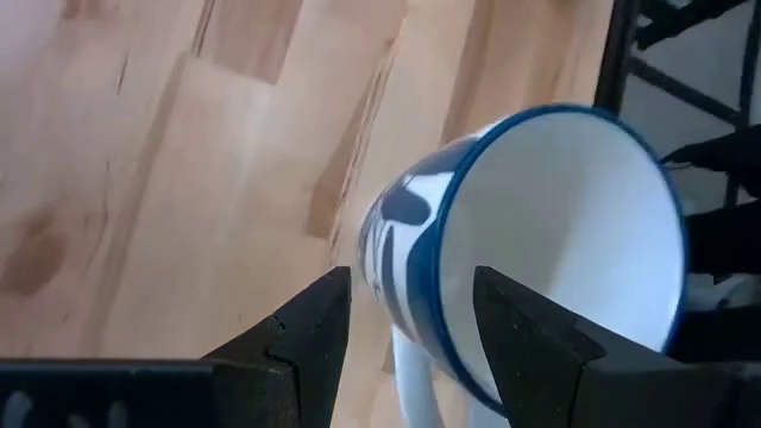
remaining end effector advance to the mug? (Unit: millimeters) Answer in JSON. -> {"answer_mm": 19}
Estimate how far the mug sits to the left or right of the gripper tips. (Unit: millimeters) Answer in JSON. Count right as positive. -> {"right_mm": 39}
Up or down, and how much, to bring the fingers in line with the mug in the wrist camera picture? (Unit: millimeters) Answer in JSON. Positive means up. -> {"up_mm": 19}
